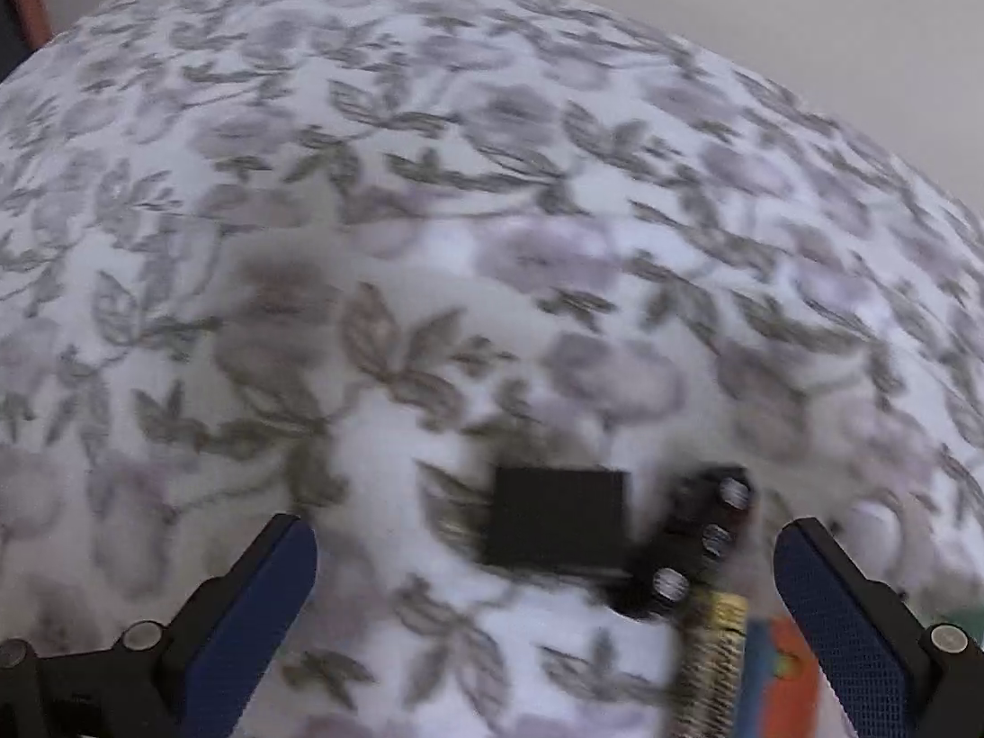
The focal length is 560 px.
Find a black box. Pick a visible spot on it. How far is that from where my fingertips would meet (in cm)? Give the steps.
Where the fingertips would meet: at (539, 499), depth ≈ 13.1 cm
Black box: at (559, 525), depth ≈ 18.5 cm
Forward = object depth − fingertip depth = 18.5 − 13.1 = 5.4 cm
Right of the fingertips ≈ 0.7 cm
Down from the fingertips ≈ 2.4 cm
Total distance = √(forward² + right² + down²) = √(5.4² + 0.7² + 2.4²) = 6.0 cm
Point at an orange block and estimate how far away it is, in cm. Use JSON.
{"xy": [779, 696], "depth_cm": 17.1}
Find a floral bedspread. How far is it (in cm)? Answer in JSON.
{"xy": [370, 228], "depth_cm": 26.1}
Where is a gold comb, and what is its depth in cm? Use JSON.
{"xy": [702, 687], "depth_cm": 17.2}
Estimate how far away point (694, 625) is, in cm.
19.1
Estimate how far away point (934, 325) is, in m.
0.295
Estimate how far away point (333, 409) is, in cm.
21.8
